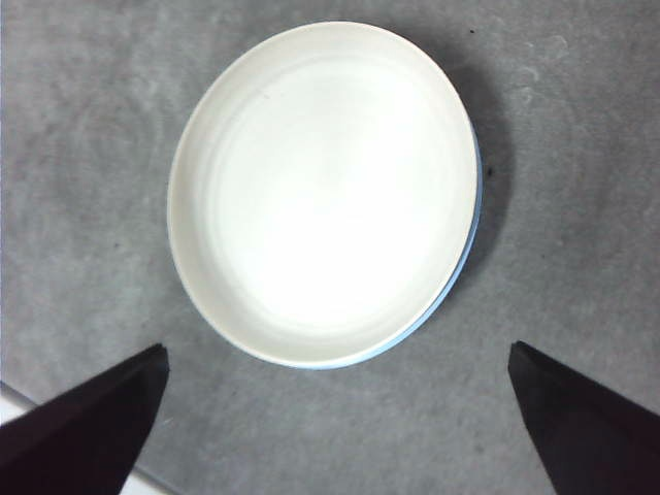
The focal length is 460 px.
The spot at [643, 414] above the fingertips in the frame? No.
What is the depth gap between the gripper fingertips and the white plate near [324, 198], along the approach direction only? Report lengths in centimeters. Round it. 19 centimeters.
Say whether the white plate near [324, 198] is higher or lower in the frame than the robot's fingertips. Higher.
